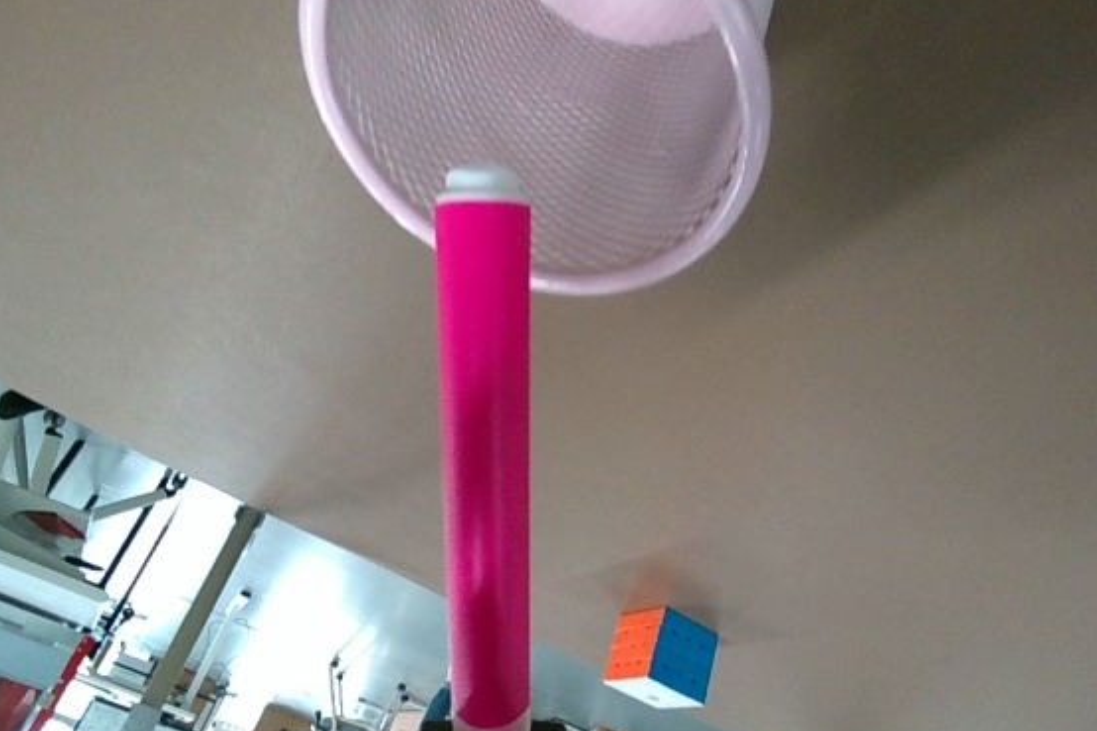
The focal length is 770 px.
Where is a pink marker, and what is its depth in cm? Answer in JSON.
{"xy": [488, 448], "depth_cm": 11.6}
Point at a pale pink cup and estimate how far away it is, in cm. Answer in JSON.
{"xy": [662, 181], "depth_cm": 17.4}
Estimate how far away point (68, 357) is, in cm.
51.9
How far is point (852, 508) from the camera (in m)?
0.40
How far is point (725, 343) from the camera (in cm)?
32.0
